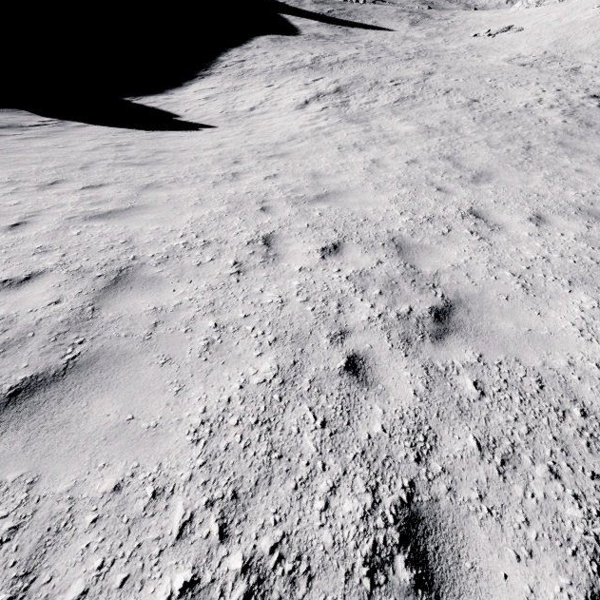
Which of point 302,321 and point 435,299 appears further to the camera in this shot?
point 435,299

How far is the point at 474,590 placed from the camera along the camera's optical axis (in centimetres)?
168

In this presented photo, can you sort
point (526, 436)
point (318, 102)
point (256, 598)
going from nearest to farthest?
point (256, 598) → point (526, 436) → point (318, 102)

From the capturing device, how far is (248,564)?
5.68 ft

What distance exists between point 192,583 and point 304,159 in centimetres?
992

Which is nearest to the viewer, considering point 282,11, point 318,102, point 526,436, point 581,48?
point 526,436

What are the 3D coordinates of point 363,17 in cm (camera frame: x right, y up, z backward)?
(1060, 4697, -5031)

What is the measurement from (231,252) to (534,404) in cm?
402

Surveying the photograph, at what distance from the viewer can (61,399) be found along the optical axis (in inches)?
98.0

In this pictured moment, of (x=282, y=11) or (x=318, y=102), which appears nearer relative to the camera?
(x=318, y=102)

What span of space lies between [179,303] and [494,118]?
593 inches

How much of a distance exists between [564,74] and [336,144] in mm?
20532

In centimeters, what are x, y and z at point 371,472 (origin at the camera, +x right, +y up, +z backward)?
(50, -121, -215)

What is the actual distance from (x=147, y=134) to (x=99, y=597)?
49.6 feet

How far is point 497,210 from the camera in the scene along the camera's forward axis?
19.8 ft

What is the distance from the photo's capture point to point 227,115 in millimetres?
16486

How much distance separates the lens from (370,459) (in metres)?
2.22

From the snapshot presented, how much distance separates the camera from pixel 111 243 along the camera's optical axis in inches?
183

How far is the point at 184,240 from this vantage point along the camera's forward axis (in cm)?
492

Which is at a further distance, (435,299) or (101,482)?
(435,299)

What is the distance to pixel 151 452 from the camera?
221cm

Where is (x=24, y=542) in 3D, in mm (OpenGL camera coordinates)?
(-1575, -1385, -1753)

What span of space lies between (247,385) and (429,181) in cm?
703
